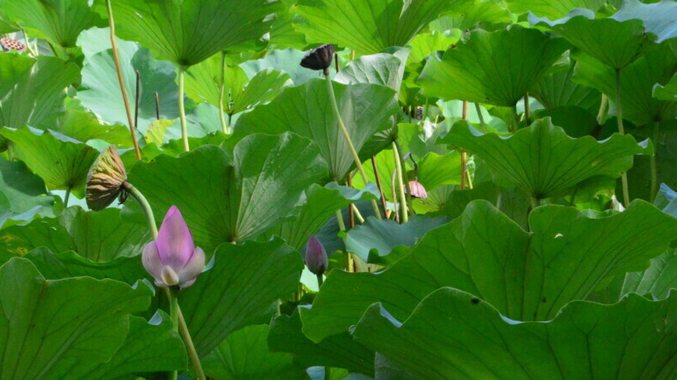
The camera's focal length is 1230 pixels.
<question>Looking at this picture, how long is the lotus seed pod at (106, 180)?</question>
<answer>The actual length of the lotus seed pod at (106, 180) is close to 9 centimetres.</answer>
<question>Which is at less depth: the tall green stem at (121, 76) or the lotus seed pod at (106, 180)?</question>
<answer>Between the tall green stem at (121, 76) and the lotus seed pod at (106, 180), the one closer to the camera is the lotus seed pod.</answer>
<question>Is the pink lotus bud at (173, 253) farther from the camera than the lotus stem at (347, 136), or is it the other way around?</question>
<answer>Comparing how far the pink lotus bud at (173, 253) and the lotus stem at (347, 136) are from the camera, the farther is the lotus stem.</answer>
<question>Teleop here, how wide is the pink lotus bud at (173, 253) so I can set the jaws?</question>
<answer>The pink lotus bud at (173, 253) measures 9 centimetres across.</answer>
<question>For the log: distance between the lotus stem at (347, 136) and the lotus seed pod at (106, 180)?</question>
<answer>A string stretched from the lotus stem at (347, 136) to the lotus seed pod at (106, 180) would measure 63 centimetres.</answer>
